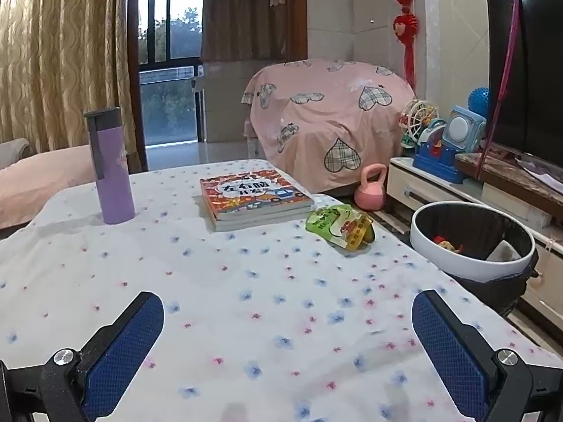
[request] Any idea how wide the green snack packet is? Reply in plain English. Answer 'not visible' if you can't see it.
[reply] 2 inches, roughly.
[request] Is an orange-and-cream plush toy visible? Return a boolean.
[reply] false
[request] Where in the image do you see a pink kettlebell, and how far from the camera (in inches)? Answer 'not visible' if you can't see it.
[reply] (371, 188), 66 inches
[request] Where in the image can you see the flowered tablecloth? Answer 'not visible' if you can't see it.
[reply] (250, 302)
[request] Find the purple flask. Give the pixel, then the depth in inches. Answer 'not visible' if you can't see it.
[reply] (110, 166), 17 inches
